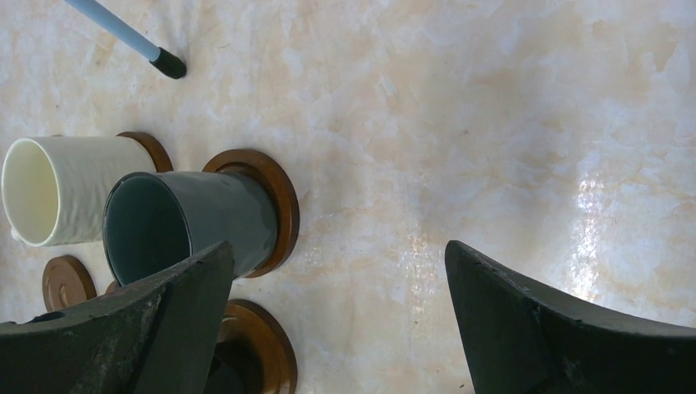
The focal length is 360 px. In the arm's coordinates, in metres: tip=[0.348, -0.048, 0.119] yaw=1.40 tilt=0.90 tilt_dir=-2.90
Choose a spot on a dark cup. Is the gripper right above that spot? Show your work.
Dark cup: pixel (165, 217)
Where the gripper would land: (410, 220)
Error right in the picture ≈ -0.175 m
Error up in the picture ≈ -0.002 m
Picture right, in the arm's axes = (cos(yaw), sin(yaw)) = (cos(1.40), sin(1.40)) = (0.170, 0.985)
Picture up, in the arm's axes = (-sin(yaw), cos(yaw)) = (-0.985, 0.170)
Move = error right · picture right + error up · picture up = -0.175 · (0.170, 0.985) + (-0.002) · (-0.985, 0.170) = (-0.028, -0.173) m
Goal = tip + move = (0.348, -0.048) + (-0.028, -0.173) = (0.320, -0.221) m
Distance to move = √((-0.028)² + (-0.173)²) = 0.175 m
Lined up (within 0.02 m)? 0.175 ≥ 0.02, so no
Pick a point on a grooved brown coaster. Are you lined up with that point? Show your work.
Grooved brown coaster: pixel (244, 162)
Where the gripper would land: (410, 220)
Error right in the picture ≈ -0.135 m
Error up in the picture ≈ 0.042 m
Picture right, in the arm's axes = (cos(yaw), sin(yaw)) = (cos(1.40), sin(1.40)) = (0.170, 0.985)
Picture up, in the arm's axes = (-sin(yaw), cos(yaw)) = (-0.985, 0.170)
Move = error right · picture right + error up · picture up = -0.135 · (0.170, 0.985) + 0.042 · (-0.985, 0.170) = (-0.064, -0.126) m
Goal = tip + move = (0.348, -0.048) + (-0.064, -0.126) = (0.284, -0.174) m
Distance to move = √((-0.064)² + (-0.126)²) = 0.141 m
Lined up (within 0.02 m)? 0.141 ≥ 0.02, so no
